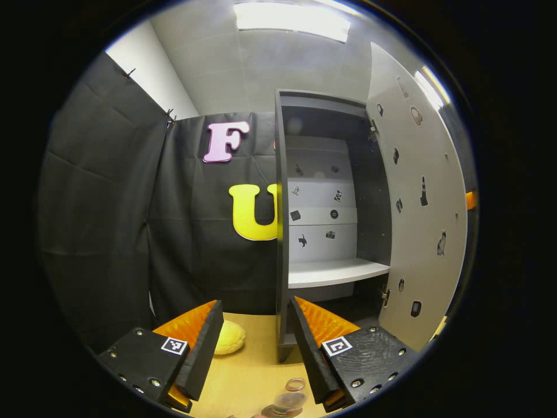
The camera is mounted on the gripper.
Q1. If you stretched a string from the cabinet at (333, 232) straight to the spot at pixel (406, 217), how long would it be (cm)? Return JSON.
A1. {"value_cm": 34.4}

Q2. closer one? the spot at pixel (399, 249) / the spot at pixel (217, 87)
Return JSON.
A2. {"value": "spot at pixel (399, 249)"}

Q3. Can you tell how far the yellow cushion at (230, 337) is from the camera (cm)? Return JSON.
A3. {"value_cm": 44.9}

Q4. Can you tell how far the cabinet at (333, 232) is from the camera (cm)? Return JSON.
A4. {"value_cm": 72.9}

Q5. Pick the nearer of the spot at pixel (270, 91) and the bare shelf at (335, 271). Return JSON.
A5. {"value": "bare shelf at (335, 271)"}

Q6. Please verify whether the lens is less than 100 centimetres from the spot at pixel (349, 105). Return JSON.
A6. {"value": true}

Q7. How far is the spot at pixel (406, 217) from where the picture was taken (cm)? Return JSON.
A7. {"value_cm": 42.1}

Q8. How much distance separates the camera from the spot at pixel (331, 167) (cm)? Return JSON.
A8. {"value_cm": 77.5}

